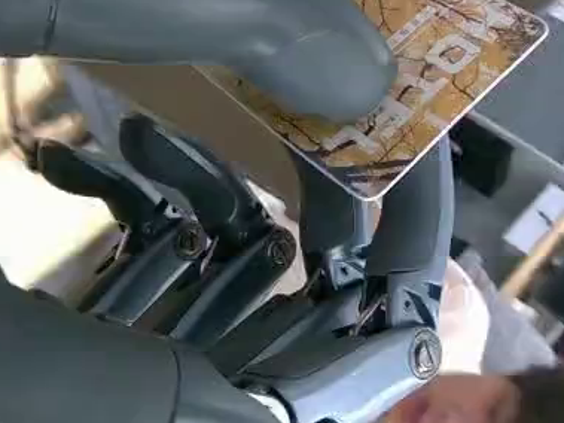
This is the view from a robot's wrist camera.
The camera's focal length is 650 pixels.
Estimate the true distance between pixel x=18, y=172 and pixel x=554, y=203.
Somewhere around 2.447 metres.
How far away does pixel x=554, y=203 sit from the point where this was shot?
2.567 metres from the camera.
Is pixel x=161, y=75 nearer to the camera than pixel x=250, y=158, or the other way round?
Going with pixel x=250, y=158.
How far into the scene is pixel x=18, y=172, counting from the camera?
That's 0.517 metres.
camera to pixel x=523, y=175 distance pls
It's 2.858 metres away.
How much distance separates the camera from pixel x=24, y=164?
Depth: 0.517 metres.
